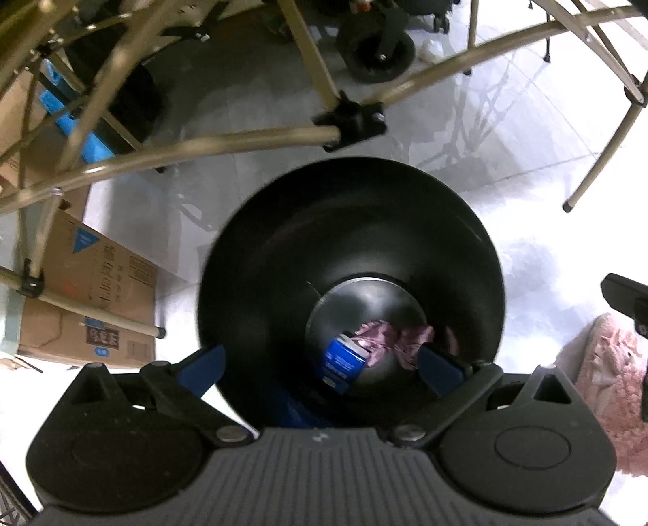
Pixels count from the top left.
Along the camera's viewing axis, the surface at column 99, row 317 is 363 mm out.
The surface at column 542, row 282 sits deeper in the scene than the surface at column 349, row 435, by 353 mm.
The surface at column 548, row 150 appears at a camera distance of 480 mm.
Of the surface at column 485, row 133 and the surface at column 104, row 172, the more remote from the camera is the surface at column 485, row 133.
